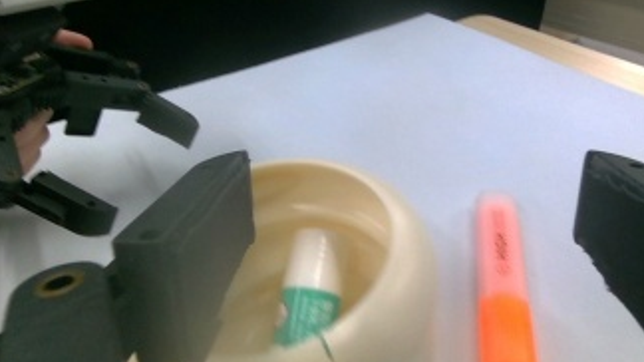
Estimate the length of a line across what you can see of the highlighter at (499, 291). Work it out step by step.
Real size ≈ 2.4 cm
Edges: (478, 291), (528, 291)
Size in pixels = 528 - 478 = 50 px
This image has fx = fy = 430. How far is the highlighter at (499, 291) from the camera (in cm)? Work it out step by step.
Distance from the camera = focal length × real size / size in pixels = 430 × 2.4 / 50 = 20.6 cm
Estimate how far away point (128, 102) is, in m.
0.288
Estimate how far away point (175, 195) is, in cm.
7.7
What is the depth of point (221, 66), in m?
0.838
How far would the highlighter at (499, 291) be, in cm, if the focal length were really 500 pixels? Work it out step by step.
Distance from the camera = focal length × real size / size in pixels = 500 × 2.4 / 50 = 24.0 cm
